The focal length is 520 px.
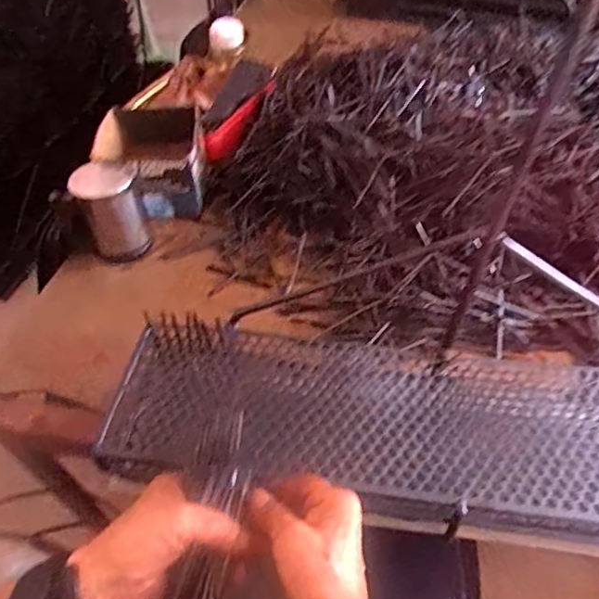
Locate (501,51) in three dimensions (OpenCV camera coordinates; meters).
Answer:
(0.353, -0.435, 0.914)

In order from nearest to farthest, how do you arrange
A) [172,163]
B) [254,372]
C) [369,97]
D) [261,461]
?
[261,461]
[254,372]
[172,163]
[369,97]

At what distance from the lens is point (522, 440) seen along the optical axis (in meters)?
0.446

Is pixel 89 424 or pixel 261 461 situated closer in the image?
pixel 261 461

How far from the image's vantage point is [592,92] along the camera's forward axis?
2.847 ft

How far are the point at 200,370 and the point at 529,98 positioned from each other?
711 mm

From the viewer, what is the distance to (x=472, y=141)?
709 mm

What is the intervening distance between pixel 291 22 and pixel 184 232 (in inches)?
32.21

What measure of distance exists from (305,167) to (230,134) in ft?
0.598

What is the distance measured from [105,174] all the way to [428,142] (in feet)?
1.447

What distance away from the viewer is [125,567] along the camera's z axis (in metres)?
0.310

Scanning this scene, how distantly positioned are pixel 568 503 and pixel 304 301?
0.361m

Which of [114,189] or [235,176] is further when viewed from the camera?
[235,176]

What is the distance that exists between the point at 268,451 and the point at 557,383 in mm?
276

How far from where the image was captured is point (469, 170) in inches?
27.30

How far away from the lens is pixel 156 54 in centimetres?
208.7

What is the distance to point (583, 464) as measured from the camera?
43.6cm

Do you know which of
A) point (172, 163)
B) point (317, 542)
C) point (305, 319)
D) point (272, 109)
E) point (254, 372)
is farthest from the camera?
point (272, 109)

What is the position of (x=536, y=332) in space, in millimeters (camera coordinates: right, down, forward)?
(284, 40, 625)

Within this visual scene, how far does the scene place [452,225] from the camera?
2.233 feet

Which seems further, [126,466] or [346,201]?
[346,201]

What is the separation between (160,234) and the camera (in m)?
0.755

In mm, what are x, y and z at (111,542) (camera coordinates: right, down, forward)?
(-117, 151, 320)
